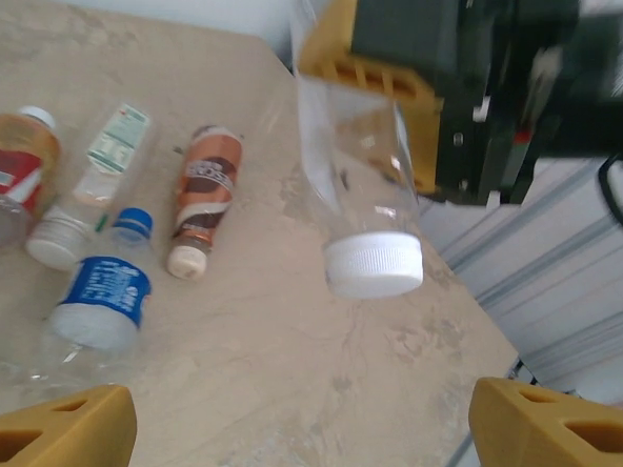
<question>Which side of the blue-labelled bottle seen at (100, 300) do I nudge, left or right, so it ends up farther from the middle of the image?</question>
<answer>right</answer>
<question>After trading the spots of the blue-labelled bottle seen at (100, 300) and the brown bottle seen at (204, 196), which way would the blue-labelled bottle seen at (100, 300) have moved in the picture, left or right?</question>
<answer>right</answer>
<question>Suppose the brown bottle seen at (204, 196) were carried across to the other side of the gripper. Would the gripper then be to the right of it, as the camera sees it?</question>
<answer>no</answer>
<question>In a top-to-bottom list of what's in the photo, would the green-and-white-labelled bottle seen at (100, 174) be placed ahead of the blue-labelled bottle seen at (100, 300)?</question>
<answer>yes</answer>
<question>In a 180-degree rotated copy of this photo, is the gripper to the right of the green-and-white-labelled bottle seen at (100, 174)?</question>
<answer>no</answer>
